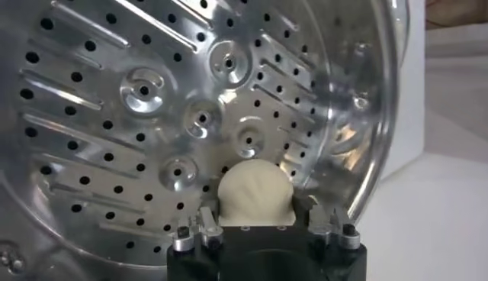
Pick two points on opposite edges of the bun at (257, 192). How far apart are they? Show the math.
Actual span ≈ 6.9 cm
Opposite edges: (217, 192), (293, 192)
Span in the image = 293 - 217 = 76 px
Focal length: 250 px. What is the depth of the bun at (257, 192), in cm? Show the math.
Depth = focal length × actual span / span in the image = 250 × 6.9 / 76 = 22.7 cm
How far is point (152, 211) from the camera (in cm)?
21.9
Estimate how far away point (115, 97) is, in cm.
18.3
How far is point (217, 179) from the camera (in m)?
0.24
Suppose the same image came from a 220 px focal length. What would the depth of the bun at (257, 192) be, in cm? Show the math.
Depth = focal length × actual span / span in the image = 220 × 6.9 / 76 = 20.0 cm
